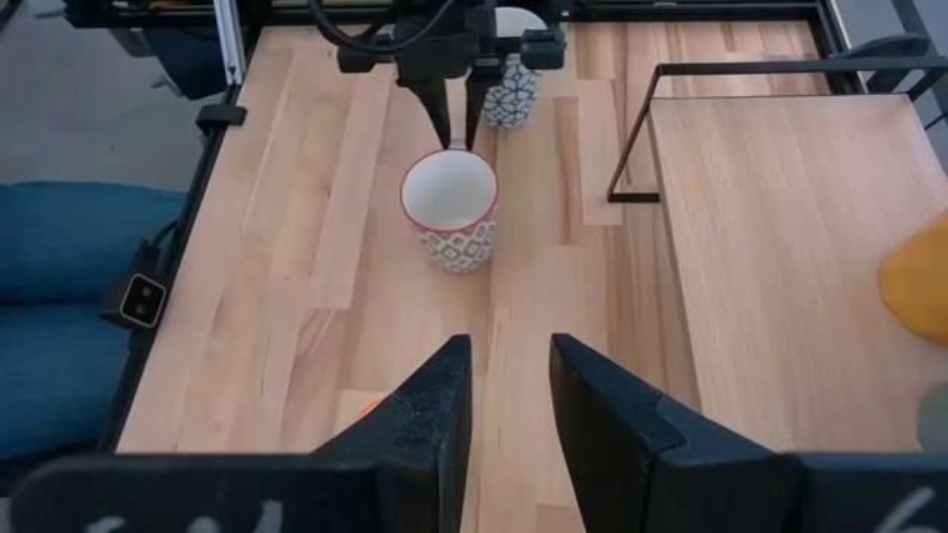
To get my fingers lined up with the blue-patterned mug seen at (514, 92), which way and how far do I move sideways?
(A) left: 3.7 cm (B) right: 3.7 cm
(B)

Would a 110 cm advance of the TCP along its approach vector fall short of the blue-patterned mug seen at (514, 92)?
(A) Yes (B) No
(B)

